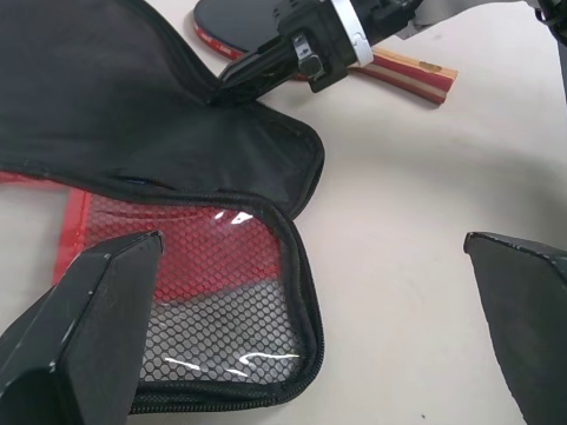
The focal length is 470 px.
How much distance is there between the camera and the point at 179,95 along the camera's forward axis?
0.33 metres

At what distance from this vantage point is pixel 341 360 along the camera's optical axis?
224 millimetres

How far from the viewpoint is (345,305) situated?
24.6 centimetres

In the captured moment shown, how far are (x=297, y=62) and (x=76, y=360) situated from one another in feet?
0.89

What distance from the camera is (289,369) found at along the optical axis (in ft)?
0.68

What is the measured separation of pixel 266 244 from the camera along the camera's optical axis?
0.819ft

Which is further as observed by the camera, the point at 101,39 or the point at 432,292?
the point at 101,39

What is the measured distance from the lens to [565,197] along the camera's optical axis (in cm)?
33.8

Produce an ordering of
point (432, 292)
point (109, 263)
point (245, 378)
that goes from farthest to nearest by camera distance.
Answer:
point (432, 292) → point (245, 378) → point (109, 263)

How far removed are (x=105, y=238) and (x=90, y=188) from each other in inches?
1.28

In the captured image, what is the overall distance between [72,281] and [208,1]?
44.2 cm

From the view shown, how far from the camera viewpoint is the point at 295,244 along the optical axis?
0.25 m

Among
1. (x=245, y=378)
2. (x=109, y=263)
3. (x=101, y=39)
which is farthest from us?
(x=101, y=39)

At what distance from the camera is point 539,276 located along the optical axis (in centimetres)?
7.7

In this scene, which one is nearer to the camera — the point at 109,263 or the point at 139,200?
the point at 109,263

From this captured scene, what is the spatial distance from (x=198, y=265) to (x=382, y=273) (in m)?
0.10

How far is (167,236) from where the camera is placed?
238 millimetres

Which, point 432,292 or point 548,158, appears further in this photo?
point 548,158

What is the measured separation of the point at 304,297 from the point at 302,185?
86mm

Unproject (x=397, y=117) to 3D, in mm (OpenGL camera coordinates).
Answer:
(92, 77, -377)

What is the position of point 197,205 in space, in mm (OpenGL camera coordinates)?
(-46, 4, -252)

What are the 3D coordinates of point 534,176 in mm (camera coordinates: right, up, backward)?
(189, 28, -351)

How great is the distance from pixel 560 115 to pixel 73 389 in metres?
0.47
